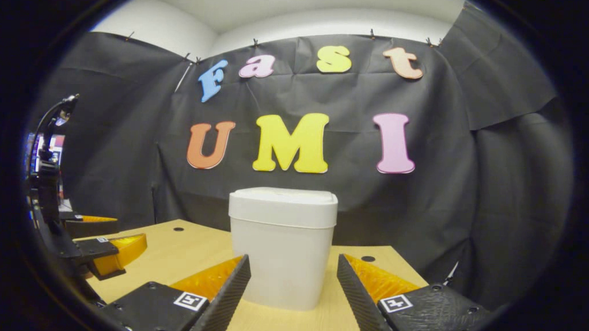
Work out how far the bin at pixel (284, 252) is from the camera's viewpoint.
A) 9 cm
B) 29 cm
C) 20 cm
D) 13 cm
B

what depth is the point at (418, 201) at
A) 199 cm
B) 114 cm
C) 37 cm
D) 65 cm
D

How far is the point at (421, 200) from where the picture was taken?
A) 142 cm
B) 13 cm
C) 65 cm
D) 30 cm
C

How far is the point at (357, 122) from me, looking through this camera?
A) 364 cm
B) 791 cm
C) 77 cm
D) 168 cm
C

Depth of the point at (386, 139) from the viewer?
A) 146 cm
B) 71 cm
B

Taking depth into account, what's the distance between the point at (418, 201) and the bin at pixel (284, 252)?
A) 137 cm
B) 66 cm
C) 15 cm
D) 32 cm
B

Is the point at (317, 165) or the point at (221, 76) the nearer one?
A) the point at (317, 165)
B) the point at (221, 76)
A

